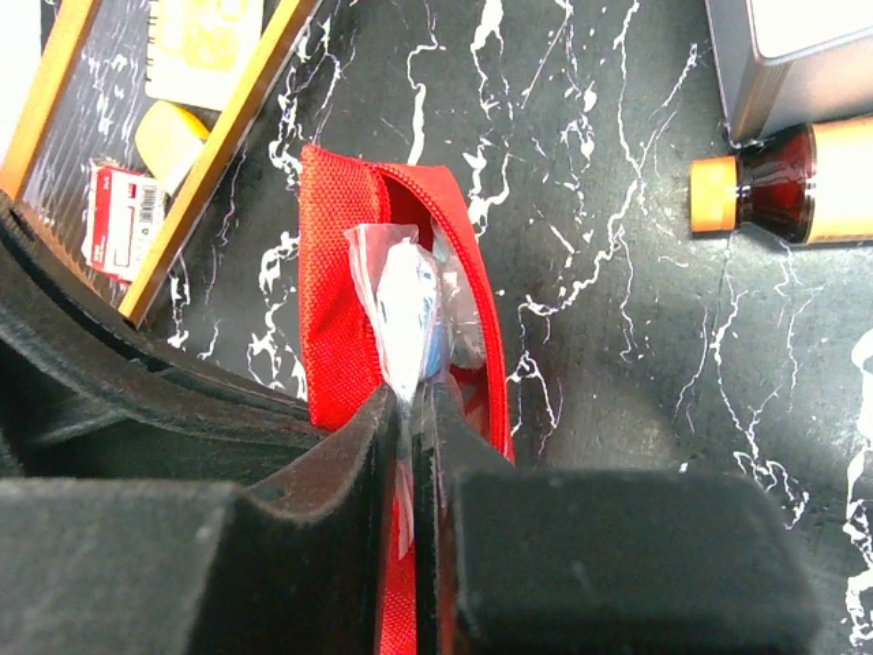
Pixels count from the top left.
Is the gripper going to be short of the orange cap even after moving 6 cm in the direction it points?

Yes

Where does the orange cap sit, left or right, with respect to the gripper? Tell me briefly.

Right!

